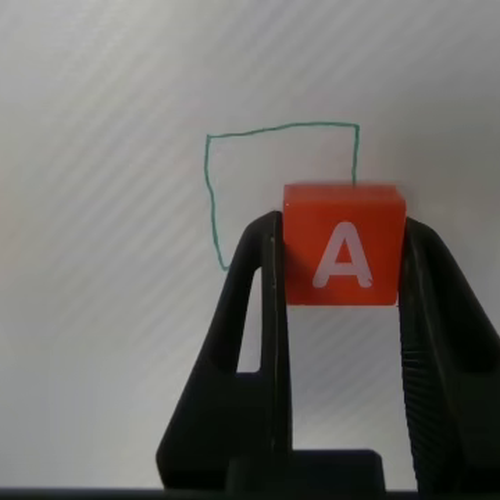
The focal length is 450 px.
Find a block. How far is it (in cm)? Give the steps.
Position in the image: (342, 217)
Edge pixels: (285, 244), (402, 244)
Apparent size = 402 − 285 = 117 px
Actual size ≈ 2.8 cm
Depth = focal length × actual size / apparent size = 450 × 2.8 / 117 = 10.8 cm
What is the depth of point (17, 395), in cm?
14.5
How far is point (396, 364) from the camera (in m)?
0.150
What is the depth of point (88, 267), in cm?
13.3
